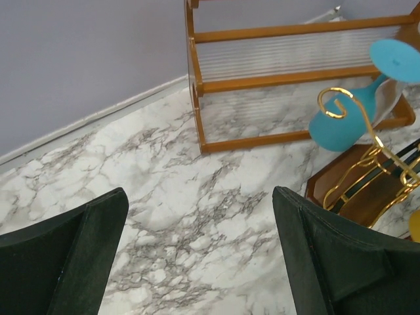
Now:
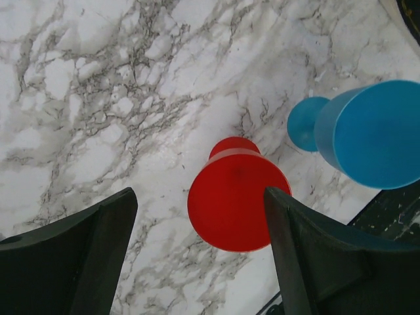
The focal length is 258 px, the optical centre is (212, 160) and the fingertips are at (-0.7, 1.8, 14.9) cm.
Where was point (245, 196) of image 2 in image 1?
out of view
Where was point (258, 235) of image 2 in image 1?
out of view
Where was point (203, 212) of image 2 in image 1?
out of view
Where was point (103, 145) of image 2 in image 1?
[126, 302]
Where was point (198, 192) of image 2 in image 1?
out of view
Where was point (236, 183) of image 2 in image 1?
out of view
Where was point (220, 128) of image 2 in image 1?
out of view
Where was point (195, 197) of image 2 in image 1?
out of view
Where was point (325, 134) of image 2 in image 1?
out of view
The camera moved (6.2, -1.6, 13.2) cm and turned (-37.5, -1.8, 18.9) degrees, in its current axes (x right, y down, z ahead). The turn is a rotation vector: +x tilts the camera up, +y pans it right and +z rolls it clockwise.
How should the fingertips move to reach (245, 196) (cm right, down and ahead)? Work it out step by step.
In image 1: out of view, so can't triangulate
Depth by eye ~ 20.7 cm
Right of the camera = (x - centre x) * depth / focal length = (245 - 212) * 20.7 / 258 = 2.6 cm
Down from the camera = (y - centre y) * depth / focal length = (196 - 160) * 20.7 / 258 = 2.9 cm
From the fingertips = (right, down, depth) - fingertips = (2.6, 2.9, 20.7) - (-0.7, 1.8, 14.9) = (3.3, 1.1, 5.8) cm
Between the fingers? no
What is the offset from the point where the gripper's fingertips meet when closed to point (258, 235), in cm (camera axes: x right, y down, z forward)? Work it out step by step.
In image 1: out of view, so can't triangulate
Depth by eye ~ 20.9 cm
Right of the camera = (x - centre x) * depth / focal length = (258 - 212) * 20.9 / 258 = 3.7 cm
Down from the camera = (y - centre y) * depth / focal length = (235 - 160) * 20.9 / 258 = 6.1 cm
From the fingertips = (right, down, depth) - fingertips = (3.7, 6.1, 20.9) - (-0.7, 1.8, 14.9) = (4.4, 4.3, 6.0) cm
Between the fingers? no
